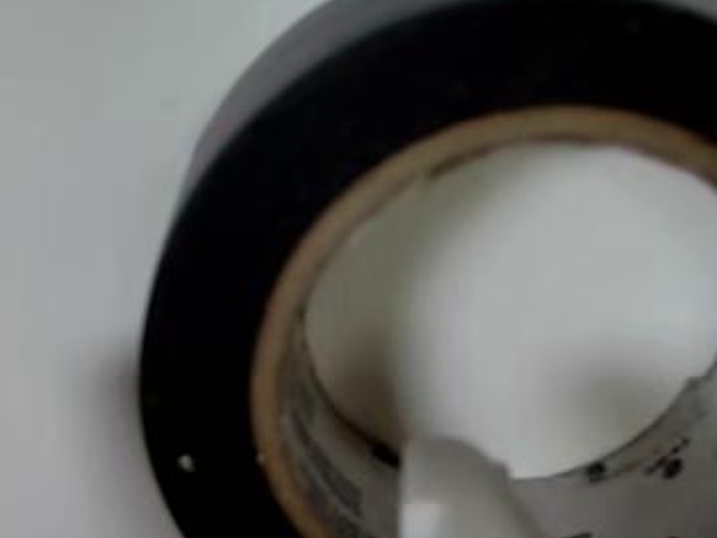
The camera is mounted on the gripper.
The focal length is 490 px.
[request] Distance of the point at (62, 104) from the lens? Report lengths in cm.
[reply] ~11.8 centimetres
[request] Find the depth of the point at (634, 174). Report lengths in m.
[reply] ~0.125 metres
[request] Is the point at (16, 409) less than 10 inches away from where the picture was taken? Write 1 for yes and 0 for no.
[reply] 1
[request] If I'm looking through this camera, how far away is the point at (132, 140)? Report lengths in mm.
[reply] ~120 millimetres
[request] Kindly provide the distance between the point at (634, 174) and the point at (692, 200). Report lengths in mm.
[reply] ~15 millimetres
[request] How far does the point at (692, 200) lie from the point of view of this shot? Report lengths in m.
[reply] ~0.125 metres
